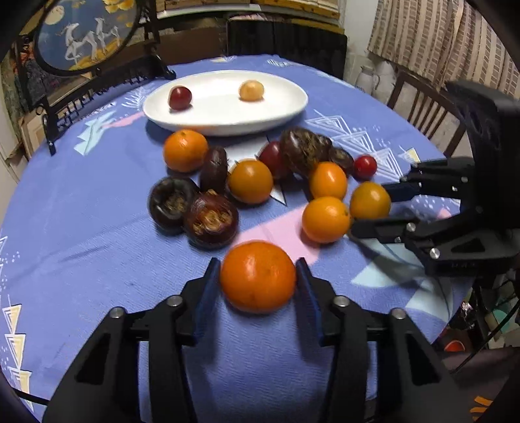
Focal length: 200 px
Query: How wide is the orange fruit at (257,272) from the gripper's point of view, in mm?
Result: Just about 42 millimeters.
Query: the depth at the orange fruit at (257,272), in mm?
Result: The camera is 99 millimeters from the orange fruit at (257,272).
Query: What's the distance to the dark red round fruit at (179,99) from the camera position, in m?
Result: 0.247 meters from the camera.
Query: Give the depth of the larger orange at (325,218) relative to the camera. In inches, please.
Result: Estimated at 5.2 inches.
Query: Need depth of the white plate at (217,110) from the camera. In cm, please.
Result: Somewhere near 27.2 centimeters.
